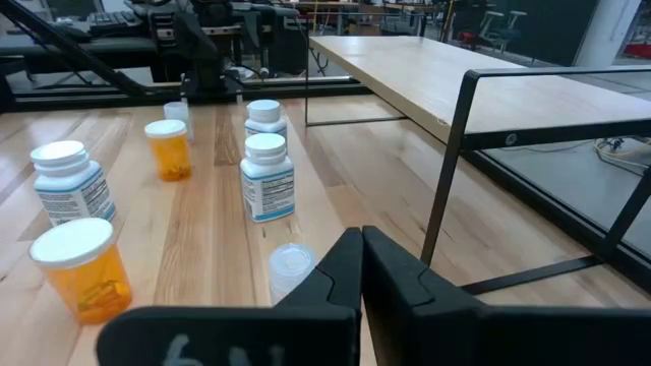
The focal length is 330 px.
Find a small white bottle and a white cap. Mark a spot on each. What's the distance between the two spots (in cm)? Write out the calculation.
Small white bottle: at (265, 122), depth: about 41.2 cm
White cap: at (75, 242), depth: about 21.3 cm
Gap across the image: about 14.5 cm
Depth gap = 41.2 - 21.3 = 19.9 cm
Distance = sqrt(gap across the image^2 + depth gap^2) = sqrt(14.5^2 + 19.9^2) = 24.6 cm
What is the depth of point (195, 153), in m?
0.477
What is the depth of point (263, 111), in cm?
40.6
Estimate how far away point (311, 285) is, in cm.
6.7
